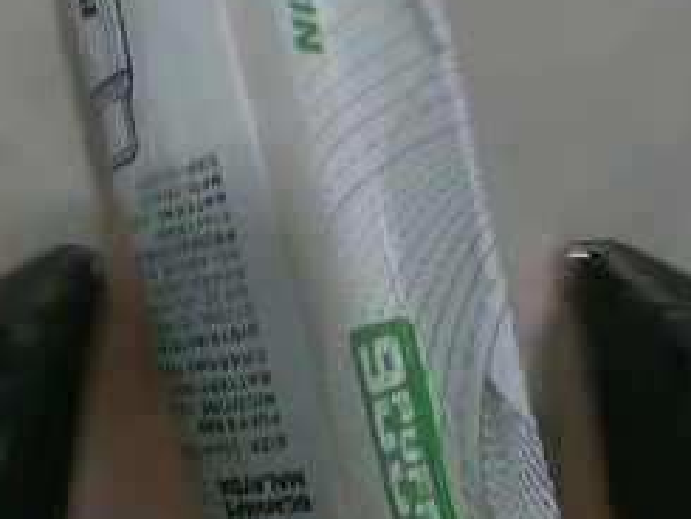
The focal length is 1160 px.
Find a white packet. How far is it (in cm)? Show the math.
Position in the image: (258, 29)
Edges: (98, 132), (450, 50)
Size in pixels = √((450 - 98)² + (132 - 50)²) = 361 px
True size ≈ 3.1 cm
Distance = focal length × true size / size in pixels = 1160 × 3.1 / 361 = 10.0 cm
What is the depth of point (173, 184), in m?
0.094
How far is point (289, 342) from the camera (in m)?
0.090
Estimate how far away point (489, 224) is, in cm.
9.9
